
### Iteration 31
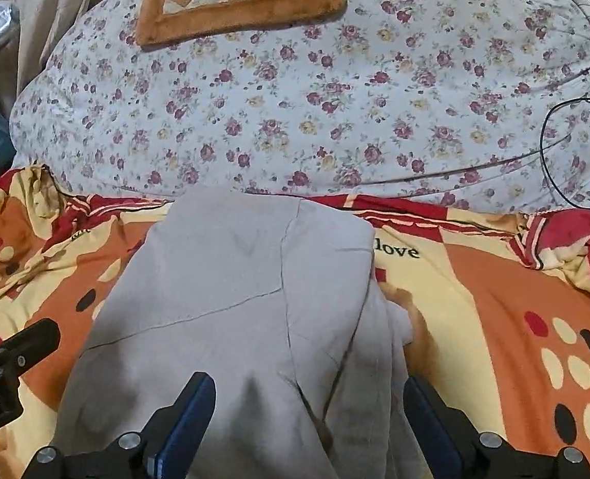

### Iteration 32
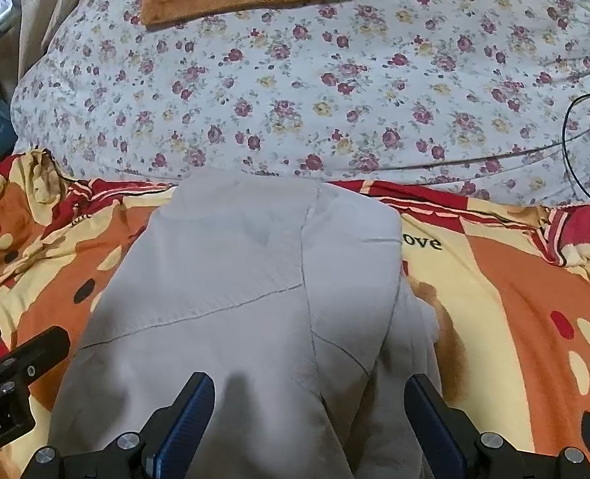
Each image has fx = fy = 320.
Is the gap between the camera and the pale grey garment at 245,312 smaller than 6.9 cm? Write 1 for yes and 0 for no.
0

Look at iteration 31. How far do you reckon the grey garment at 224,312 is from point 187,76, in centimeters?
roughly 49 cm

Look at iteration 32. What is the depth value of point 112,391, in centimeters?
That's 13 cm.

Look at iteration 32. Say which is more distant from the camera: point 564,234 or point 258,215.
Point 564,234 is more distant.

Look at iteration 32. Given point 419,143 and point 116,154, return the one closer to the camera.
Point 419,143.

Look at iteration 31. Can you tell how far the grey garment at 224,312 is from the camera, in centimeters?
About 18 cm from the camera.

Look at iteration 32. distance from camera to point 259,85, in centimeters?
Point 259,85 sits about 44 cm away.

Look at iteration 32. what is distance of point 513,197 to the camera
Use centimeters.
Estimated at 38 cm.

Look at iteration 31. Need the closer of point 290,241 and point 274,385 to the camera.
Point 274,385, by the look of it.

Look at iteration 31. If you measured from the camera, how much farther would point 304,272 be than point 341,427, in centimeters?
About 6 cm.

